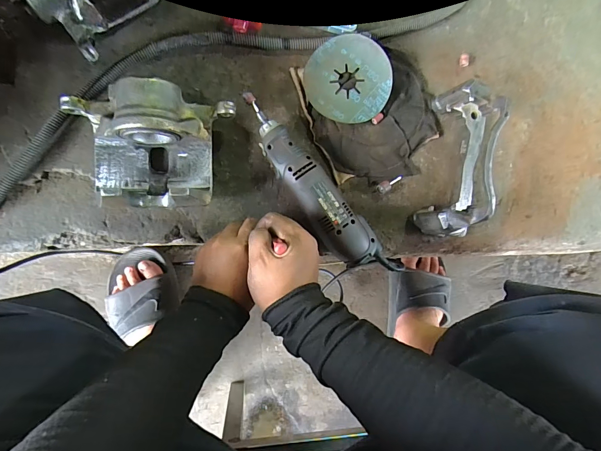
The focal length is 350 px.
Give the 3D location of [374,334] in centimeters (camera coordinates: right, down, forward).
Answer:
(5.9, 8.7, 28.0)

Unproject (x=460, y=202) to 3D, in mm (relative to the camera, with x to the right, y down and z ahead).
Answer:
(208, -30, 461)

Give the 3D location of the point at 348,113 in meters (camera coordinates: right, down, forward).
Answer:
(0.060, -0.142, 0.447)

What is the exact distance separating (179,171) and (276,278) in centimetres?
19.1

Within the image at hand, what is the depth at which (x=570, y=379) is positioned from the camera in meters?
0.25

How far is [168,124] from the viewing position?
0.36 m

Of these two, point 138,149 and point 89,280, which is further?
point 89,280

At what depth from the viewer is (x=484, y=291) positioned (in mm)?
732

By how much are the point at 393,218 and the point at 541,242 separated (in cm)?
22.6

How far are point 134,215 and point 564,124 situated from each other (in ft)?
1.96

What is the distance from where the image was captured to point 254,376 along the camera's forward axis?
65.3cm

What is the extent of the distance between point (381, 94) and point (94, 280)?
0.55 m

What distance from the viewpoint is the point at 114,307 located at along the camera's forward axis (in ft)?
1.86

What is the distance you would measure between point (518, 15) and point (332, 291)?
1.733 ft

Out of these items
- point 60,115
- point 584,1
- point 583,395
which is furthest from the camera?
point 584,1

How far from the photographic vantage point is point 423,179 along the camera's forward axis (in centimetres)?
47.4

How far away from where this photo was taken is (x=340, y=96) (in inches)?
17.72

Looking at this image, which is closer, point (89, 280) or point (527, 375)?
point (527, 375)

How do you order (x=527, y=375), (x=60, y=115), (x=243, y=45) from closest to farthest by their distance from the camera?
1. (x=527, y=375)
2. (x=60, y=115)
3. (x=243, y=45)

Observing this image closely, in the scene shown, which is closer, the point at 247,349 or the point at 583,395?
the point at 583,395

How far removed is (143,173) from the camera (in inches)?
15.99

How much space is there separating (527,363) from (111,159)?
44.2cm

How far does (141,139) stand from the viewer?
0.39m
